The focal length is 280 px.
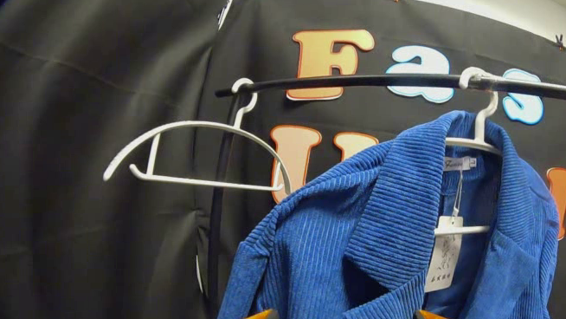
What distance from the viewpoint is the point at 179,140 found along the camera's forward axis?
0.831 m

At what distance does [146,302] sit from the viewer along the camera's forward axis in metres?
0.635

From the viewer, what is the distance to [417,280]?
0.165 metres

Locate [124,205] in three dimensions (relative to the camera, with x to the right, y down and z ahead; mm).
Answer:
(-422, 117, 627)

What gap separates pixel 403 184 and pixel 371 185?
24 mm

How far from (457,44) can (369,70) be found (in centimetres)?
34.7

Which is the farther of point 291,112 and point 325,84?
point 291,112

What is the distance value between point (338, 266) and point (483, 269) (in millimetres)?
155

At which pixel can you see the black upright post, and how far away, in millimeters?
[214,238], 401 millimeters

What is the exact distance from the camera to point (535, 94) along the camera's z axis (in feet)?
0.611

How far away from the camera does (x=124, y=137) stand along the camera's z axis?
2.038 feet

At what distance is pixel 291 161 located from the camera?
2.621 feet

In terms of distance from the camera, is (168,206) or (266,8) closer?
(168,206)

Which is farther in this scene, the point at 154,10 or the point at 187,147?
the point at 187,147

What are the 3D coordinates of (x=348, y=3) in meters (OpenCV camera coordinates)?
(0.199, -0.677, 0.872)

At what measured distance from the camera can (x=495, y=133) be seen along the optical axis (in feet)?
0.688

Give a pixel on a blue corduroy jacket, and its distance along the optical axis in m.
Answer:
(360, 257), 0.174 m

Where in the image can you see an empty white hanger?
[191,152]

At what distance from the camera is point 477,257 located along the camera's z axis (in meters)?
0.226

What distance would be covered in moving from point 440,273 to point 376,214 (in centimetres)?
13.1
